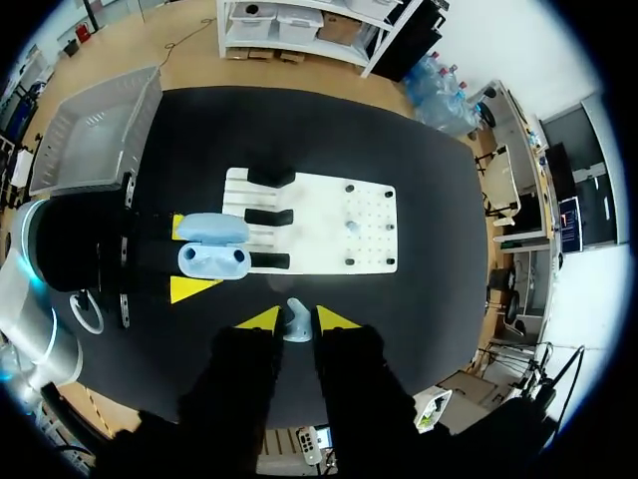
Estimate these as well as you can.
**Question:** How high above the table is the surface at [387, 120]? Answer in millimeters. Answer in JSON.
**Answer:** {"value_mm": 0}

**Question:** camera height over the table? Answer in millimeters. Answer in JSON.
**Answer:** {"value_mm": 315}

